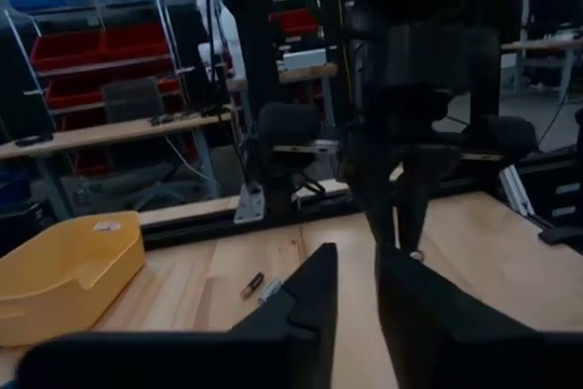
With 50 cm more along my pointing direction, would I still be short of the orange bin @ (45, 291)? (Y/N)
N
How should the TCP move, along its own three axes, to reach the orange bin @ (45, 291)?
The TCP reaches the orange bin @ (45, 291) after a tool-frame translation of 30.4 cm left, 16.4 cm down and 21.5 cm forward.
